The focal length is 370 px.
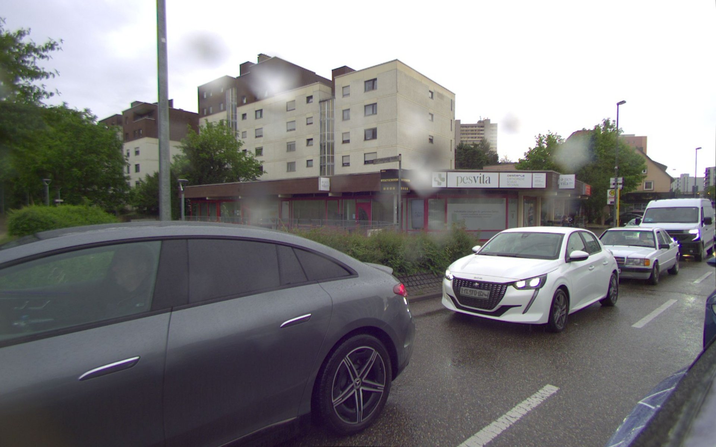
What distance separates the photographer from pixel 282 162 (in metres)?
52.3

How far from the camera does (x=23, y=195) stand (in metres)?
48.7

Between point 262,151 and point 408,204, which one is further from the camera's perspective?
point 262,151

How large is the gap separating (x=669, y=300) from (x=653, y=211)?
40.0 ft

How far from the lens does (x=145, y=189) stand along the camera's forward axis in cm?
5580

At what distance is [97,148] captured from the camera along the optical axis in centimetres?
3628

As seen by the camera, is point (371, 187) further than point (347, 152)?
No

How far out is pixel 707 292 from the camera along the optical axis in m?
7.75

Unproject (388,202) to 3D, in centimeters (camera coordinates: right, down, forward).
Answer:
(223, -103, 2335)

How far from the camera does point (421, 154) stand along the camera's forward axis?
147 feet

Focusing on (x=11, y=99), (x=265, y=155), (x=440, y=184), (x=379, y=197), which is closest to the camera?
(x=11, y=99)

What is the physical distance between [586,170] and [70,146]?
5093cm

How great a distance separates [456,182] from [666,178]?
65.0 m

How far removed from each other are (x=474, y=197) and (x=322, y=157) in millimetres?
29185

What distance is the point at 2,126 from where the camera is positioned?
5.29 m

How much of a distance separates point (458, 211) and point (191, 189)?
25.9 meters

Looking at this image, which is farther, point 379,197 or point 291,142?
point 291,142

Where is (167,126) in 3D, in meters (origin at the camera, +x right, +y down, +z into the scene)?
(-2.92, -1.41, 5.82)

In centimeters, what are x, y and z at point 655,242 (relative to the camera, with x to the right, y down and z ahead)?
(796, 59, 973)

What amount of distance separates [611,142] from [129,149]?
6980 cm

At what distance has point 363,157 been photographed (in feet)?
142

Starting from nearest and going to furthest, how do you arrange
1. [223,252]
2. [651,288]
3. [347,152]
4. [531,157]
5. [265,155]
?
[223,252], [651,288], [347,152], [531,157], [265,155]

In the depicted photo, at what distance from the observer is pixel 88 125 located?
3583 centimetres
